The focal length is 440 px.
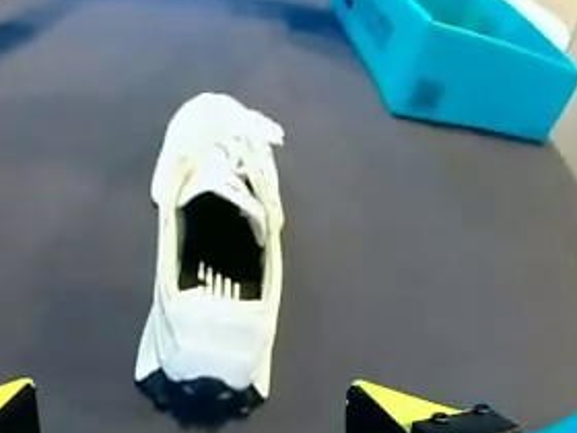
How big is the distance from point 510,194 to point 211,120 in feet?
1.269

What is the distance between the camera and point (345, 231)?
403 millimetres

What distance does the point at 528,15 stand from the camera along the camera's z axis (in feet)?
4.668

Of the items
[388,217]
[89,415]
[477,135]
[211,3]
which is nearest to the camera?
[89,415]

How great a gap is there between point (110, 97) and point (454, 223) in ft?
1.345

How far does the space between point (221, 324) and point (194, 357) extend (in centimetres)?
2.8

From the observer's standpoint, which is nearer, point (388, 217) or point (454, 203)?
point (388, 217)

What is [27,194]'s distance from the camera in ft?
1.143

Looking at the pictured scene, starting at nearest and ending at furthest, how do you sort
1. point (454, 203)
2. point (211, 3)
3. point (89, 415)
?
point (89, 415) < point (454, 203) < point (211, 3)

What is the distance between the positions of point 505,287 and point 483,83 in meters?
0.270

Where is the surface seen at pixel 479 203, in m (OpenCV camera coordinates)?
(0.227, -0.017, 0.478)

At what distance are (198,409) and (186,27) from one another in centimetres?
54.1

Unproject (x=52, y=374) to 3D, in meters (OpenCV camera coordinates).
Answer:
(-0.161, 0.112, 0.257)

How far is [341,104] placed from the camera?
1.770 feet

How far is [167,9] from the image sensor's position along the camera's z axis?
0.638 meters

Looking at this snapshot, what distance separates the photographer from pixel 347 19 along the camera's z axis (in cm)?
68.1

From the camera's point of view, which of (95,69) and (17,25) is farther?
(17,25)

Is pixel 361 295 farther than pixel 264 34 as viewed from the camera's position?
No

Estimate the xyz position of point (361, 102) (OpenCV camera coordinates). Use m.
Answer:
(0.100, -0.148, 0.553)

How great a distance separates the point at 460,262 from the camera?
1.350 feet

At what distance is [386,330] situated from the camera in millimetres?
344

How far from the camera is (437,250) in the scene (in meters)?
0.416

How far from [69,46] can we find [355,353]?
53.5cm
